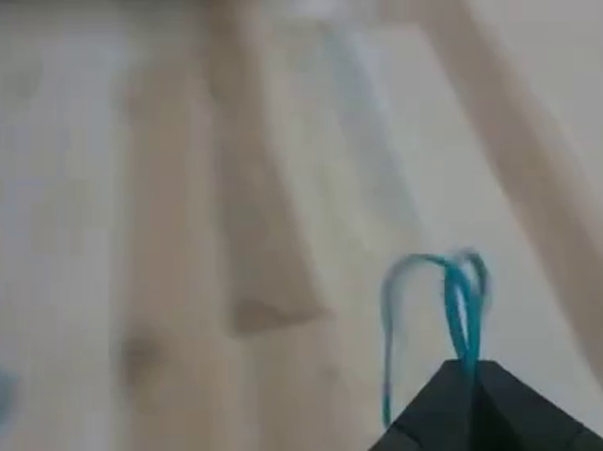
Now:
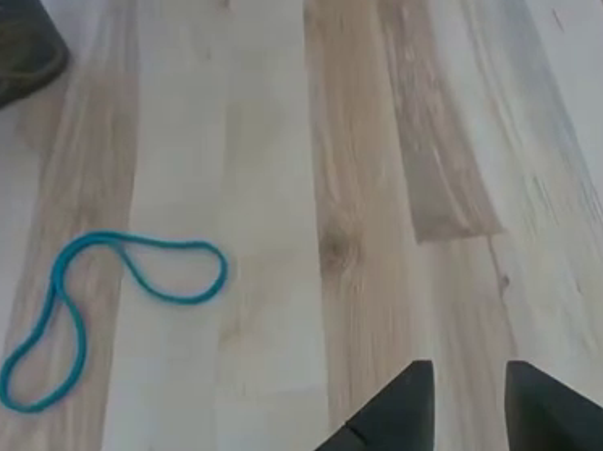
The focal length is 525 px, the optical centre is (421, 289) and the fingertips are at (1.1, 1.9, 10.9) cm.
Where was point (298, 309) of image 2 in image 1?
[91, 429]
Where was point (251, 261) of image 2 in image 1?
[39, 378]
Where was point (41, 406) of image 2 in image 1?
out of view
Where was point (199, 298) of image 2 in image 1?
out of view
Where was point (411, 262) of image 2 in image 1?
[224, 361]
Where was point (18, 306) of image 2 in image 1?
out of view
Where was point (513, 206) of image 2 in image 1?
[343, 285]
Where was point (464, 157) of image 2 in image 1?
[290, 238]
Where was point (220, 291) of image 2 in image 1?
out of view
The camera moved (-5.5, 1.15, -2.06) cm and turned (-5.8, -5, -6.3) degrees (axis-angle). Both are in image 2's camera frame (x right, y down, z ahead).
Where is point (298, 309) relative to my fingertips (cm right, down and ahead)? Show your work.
Match in image 1: (91, 429)
Lens distortion: small
Corrected for the turn = (91, 429) rotated by (5.8, 5, 6.3) degrees = (147, 336)
Parallax in x = 147 - 298 = -151 px
Pixels from centre = 147 - 421 = -274 px
Depth = (focal length * move right - pixels from centre * move ahead) / parallax = (525 * (-5.5) - (-274) * (-2.06)) / (-151) = (-2887.5 - 564.44) / (-151) = -3451.94 / (-151) = 22.9 cm
Right of the camera = (x - centre x) * depth / focal length = (298 - 421) * 22.9 / 525 = -5.4 cm
Down from the camera = (y - centre y) * depth / focal length = (309 - 289) * 22.9 / 525 = 0.9 cm
From the fingertips = (right, down, depth) - fingertips = (-5.4, 0.9, 22.9) - (1.1, 1.9, 10.9) = (-6.5, -1.0, 12.0) cm
Between the fingers? no
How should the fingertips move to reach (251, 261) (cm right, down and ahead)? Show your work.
Match in image 1: (39, 378)
Lens distortion: small
Corrected for the turn = (39, 378) rotated by (5.8, 5, 6.3) degrees = (104, 284)
Parallax in x = 104 - 251 = -147 px
Pixels from centre = 104 - 421 = -317 px
Depth = (focal length * move right - pixels from centre * move ahead) / parallax = (525 * (-5.5) - (-317) * (-2.06)) / (-147) = (-2887.5 - 653.02) / (-147) = -3540.52 / (-147) = 24.1 cm
Right of the camera = (x - centre x) * depth / focal length = (251 - 421) * 24.1 / 525 = -7.8 cm
Down from the camera = (y - centre y) * depth / focal length = (261 - 289) * 24.1 / 525 = -1.3 cm
From the fingertips = (right, down, depth) - fingertips = (-7.8, -1.3, 24.1) - (1.1, 1.9, 10.9) = (-8.9, -3.2, 13.2) cm
Between the fingers? no
